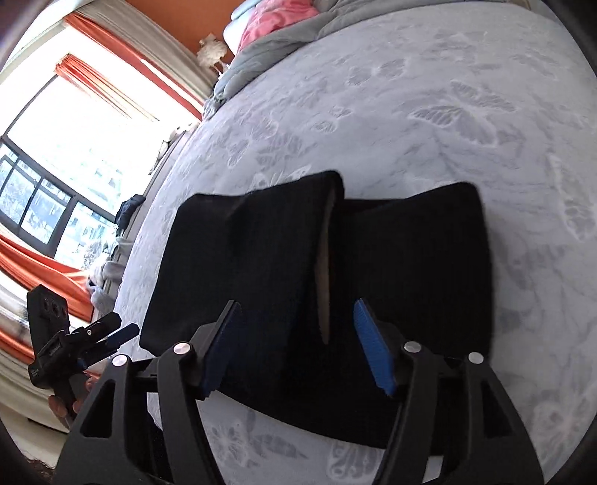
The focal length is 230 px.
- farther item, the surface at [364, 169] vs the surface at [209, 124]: the surface at [209, 124]
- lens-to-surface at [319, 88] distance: 380 mm
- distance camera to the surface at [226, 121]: 644 mm
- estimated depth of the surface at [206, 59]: 1447 mm
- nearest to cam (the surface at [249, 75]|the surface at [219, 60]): the surface at [249, 75]
